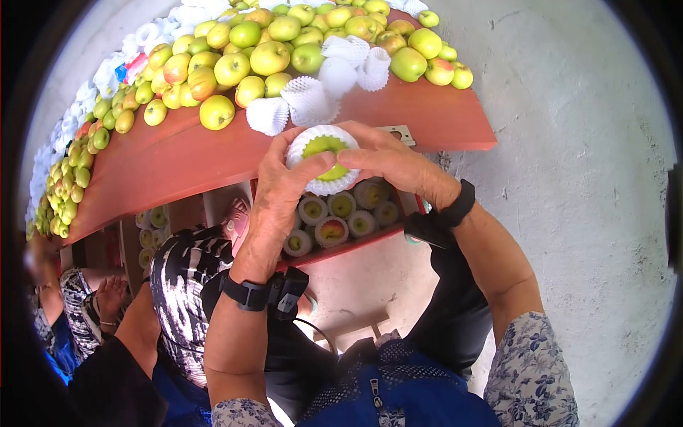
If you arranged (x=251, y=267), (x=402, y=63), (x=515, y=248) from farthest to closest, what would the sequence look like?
1. (x=402, y=63)
2. (x=515, y=248)
3. (x=251, y=267)

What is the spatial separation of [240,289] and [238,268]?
0.024 meters

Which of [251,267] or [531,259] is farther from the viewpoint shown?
[531,259]

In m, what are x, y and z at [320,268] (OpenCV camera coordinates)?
(-0.106, 0.169, 0.731)

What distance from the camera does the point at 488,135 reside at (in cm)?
38.0

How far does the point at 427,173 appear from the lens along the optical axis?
0.760 ft

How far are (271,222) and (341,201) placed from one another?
44.0cm

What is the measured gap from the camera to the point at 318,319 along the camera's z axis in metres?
0.701

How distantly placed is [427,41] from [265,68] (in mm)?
308

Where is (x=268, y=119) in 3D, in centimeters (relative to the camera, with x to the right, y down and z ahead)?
(-12.8, -15.5, 29.8)

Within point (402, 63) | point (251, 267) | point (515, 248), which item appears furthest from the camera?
point (402, 63)

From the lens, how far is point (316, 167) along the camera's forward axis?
21.1 cm

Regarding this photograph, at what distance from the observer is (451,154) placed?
0.617 m

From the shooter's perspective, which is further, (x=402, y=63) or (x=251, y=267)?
(x=402, y=63)

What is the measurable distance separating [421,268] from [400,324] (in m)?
0.219

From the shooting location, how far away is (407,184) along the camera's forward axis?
0.239 m

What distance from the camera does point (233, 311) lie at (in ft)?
0.669

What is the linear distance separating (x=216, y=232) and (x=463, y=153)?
69.0 centimetres

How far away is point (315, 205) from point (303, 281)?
0.374 metres

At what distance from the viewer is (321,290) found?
0.718m

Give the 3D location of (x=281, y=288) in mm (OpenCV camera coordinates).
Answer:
(-83, 84, 244)

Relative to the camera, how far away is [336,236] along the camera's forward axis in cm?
60.7
